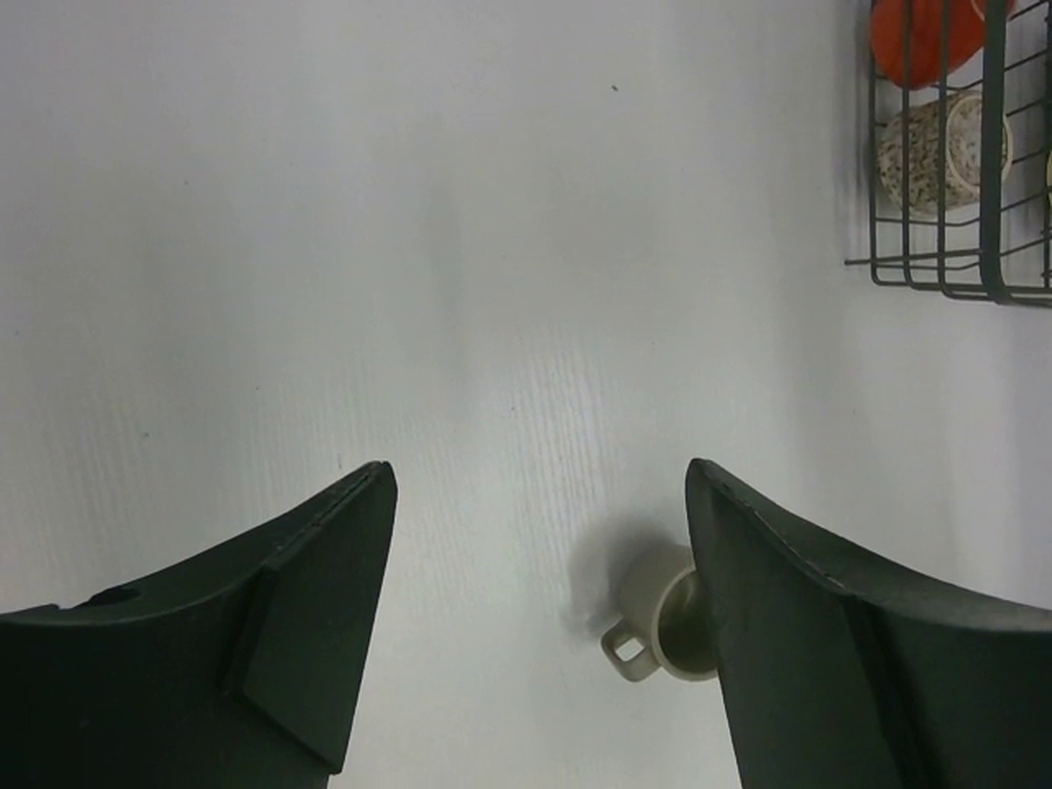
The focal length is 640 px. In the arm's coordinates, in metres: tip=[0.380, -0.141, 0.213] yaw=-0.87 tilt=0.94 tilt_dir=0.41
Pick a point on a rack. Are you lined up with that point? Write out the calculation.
Rack: pixel (983, 253)
Spot straight below the gripper: (405, 438)
Gap right in the picture ≈ 0.278 m
Gap up in the picture ≈ 0.094 m
Picture right, in the arm's axes = (cos(yaw), sin(yaw)) = (cos(-0.87), sin(-0.87)) = (0.645, -0.764)
Picture up, in the arm's axes = (-sin(yaw), cos(yaw)) = (0.764, 0.645)
Move = gap right × picture right + gap up × picture up = 0.278 × (0.645, -0.764) + 0.094 × (0.764, 0.645) = (0.251, -0.152) m
Target = tip + move = (0.380, -0.141) + (0.251, -0.152) = (0.631, -0.293) m
Distance to move = √(0.251² + (-0.152)²) = 0.293 m
Lined up (within 0.02 m)? 0.293 ≥ 0.02, so no
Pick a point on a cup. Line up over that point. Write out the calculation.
Cup: pixel (659, 595)
Spot straight below the gripper: (405, 438)
Gap right in the picture ≈ 0.123 m
Gap up in the picture ≈ -0.082 m
Picture right, in the arm's axes = (cos(yaw), sin(yaw)) = (cos(-0.87), sin(-0.87)) = (0.645, -0.764)
Picture up, in the arm's axes = (-sin(yaw), cos(yaw)) = (0.764, 0.645)
Move = gap right × picture right + gap up × picture up = 0.123 × (0.645, -0.764) + (-0.082) × (0.764, 0.645) = (0.017, -0.147) m
Target = tip + move = (0.380, -0.141) + (0.017, -0.147) = (0.397, -0.288) m
Distance to move = √(0.017² + (-0.147)²) = 0.148 m
Lined up already (within 0.02 m)? 0.148 ≥ 0.02, so no
